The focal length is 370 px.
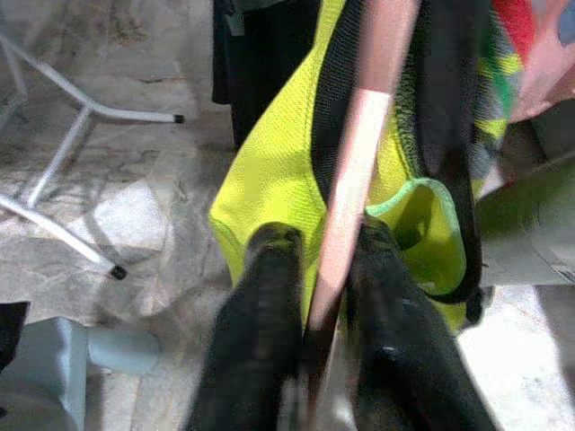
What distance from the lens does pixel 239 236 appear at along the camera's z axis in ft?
0.401

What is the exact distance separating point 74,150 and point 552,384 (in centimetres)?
131.5

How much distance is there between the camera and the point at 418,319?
0.198 ft

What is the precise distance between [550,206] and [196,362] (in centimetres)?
70.1

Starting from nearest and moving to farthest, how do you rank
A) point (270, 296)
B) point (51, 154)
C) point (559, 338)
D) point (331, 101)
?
point (270, 296), point (331, 101), point (559, 338), point (51, 154)

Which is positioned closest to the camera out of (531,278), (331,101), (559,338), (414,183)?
(331,101)

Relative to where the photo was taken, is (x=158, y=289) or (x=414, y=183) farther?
(x=158, y=289)

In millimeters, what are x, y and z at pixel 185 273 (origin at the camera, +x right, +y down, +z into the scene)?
(-246, 139, 857)

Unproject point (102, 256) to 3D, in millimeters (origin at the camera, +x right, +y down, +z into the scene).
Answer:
(-435, 98, 844)

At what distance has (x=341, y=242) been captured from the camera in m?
0.073

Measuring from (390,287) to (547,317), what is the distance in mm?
958

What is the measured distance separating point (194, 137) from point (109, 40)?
1.962 feet

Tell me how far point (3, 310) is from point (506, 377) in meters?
0.868

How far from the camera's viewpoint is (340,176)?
0.238 ft

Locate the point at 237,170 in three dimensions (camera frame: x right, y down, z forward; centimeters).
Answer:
(-1.7, -1.5, 12.0)

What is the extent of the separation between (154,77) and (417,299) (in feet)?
4.278

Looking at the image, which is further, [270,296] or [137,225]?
[137,225]

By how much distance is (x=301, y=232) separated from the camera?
0.272 feet

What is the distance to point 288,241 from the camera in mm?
77

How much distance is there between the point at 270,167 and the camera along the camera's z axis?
0.112 m

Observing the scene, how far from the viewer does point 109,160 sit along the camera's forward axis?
1.027m

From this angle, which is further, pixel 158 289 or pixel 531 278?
pixel 158 289

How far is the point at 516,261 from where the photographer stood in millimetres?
311
